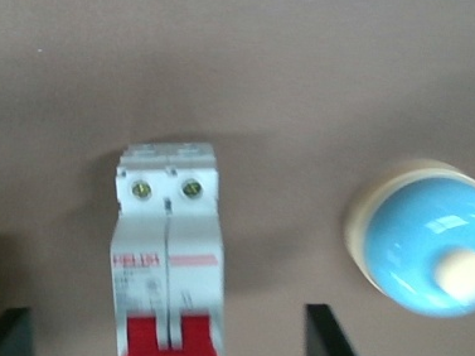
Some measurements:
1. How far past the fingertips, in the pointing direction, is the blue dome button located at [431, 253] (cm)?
2.2 cm
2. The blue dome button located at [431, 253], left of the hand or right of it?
Right
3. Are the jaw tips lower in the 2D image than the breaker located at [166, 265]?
Yes
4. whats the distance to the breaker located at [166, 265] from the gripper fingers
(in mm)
22 mm
